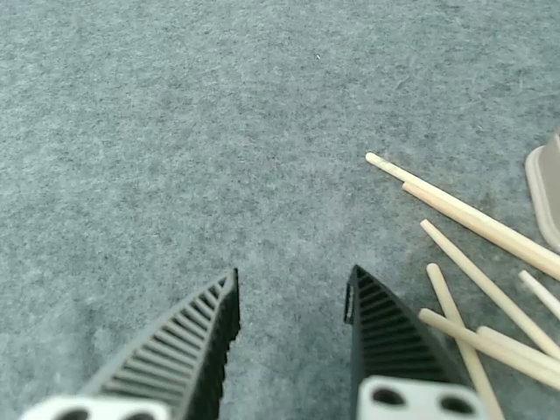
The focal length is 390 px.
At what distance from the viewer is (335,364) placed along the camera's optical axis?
0.531 ft

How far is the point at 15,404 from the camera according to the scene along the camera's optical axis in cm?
16.3

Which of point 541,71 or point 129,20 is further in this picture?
point 129,20

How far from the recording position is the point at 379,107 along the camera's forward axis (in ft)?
0.743

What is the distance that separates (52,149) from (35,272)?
0.079 meters

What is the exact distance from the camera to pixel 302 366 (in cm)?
16.3

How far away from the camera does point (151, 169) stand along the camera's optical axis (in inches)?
8.57

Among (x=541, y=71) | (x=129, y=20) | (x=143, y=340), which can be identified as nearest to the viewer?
(x=143, y=340)

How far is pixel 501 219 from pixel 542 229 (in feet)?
0.057

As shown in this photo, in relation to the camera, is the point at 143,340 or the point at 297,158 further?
the point at 297,158

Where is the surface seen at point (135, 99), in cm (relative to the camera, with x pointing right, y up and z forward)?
(-8.9, 7.5, 24.7)

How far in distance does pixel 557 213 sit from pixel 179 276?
173mm

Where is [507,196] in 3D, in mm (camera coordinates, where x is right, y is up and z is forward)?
(110, 11, 191)

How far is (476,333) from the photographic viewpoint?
159 millimetres

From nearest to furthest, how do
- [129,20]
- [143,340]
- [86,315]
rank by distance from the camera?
[143,340] → [86,315] → [129,20]

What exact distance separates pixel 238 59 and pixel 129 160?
9.7cm

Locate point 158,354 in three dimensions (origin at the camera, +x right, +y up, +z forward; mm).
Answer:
(-28, -31, 91)

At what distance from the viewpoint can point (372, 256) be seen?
18.2 centimetres

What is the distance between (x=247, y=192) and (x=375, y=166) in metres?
0.068

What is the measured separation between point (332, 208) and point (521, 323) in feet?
0.304

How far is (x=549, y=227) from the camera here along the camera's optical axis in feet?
0.587

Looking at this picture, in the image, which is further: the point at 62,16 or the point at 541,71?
the point at 62,16

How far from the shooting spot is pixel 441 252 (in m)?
0.180
